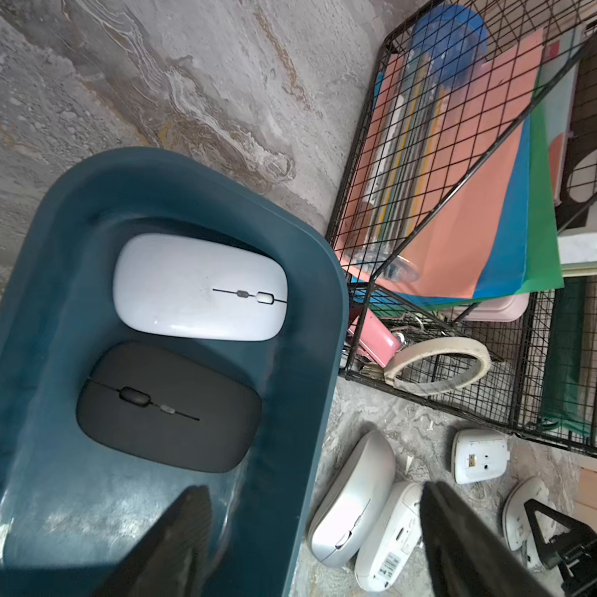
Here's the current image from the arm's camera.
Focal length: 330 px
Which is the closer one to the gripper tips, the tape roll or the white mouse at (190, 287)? The white mouse
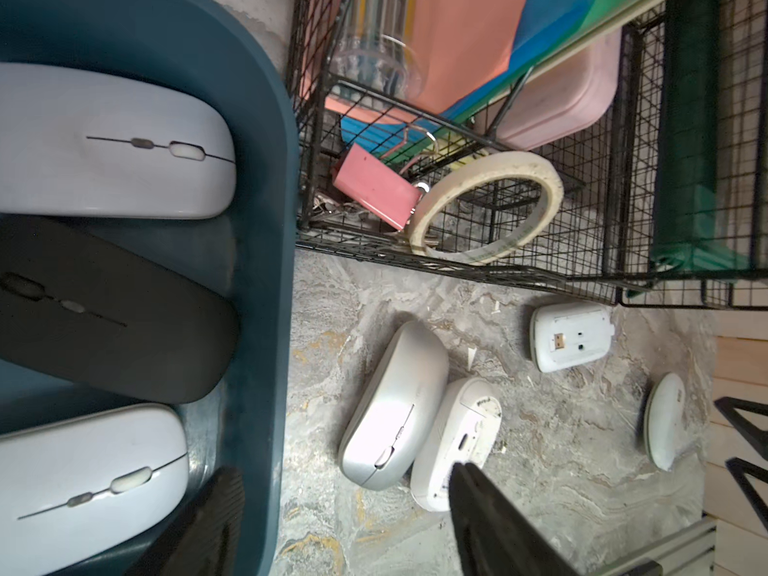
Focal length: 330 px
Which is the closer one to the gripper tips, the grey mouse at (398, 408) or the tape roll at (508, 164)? The grey mouse
